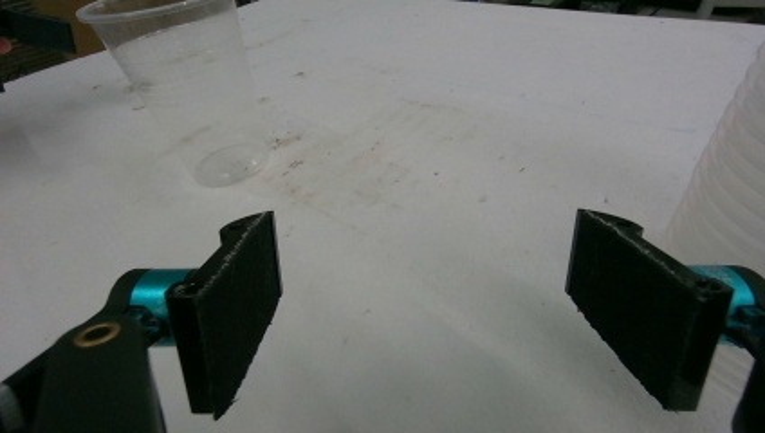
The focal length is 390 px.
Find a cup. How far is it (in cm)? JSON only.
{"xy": [170, 40], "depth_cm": 16.8}
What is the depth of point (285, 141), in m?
0.251
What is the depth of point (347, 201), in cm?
19.9
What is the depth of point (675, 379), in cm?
6.8
